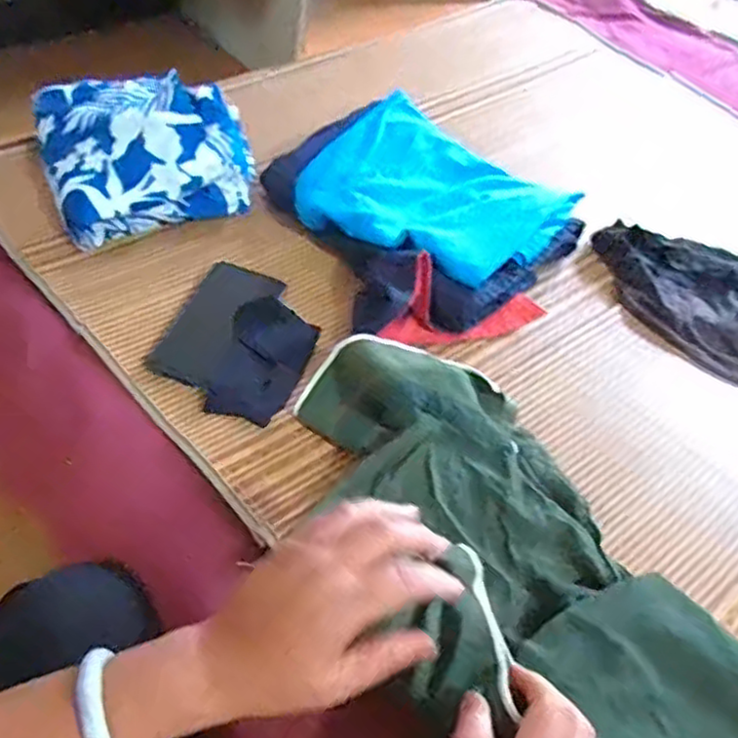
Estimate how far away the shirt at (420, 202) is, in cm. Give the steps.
Endpoints: (330, 141), (536, 261)
Physical size ~ 25.1 cm
Size in pixels = sqrt((536 - 330)**2 + (261 - 141)**2) = 238 px
Focal length ~ 690 px
Distance from the camera = focal length * physical size / size in pixels = 690 * 25.1 / 238 = 72.8 cm
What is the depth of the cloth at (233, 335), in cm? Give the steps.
Endpoints: (285, 285), (203, 403)
Physical size ~ 13.2 cm
Size in pixels = sqrt((285 - 203)**2 + (403 - 285)**2) = 144 px
Distance from the camera = focal length * physical size / size in pixels = 690 * 13.2 / 144 = 63.2 cm
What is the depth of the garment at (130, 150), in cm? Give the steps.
Endpoints: (42, 171), (242, 122)
Physical size ~ 22.0 cm
Size in pixels = sqrt((242 - 42)**2 + (171 - 122)**2) = 206 px
Distance from the camera = focal length * physical size / size in pixels = 690 * 22.0 / 206 = 73.7 cm
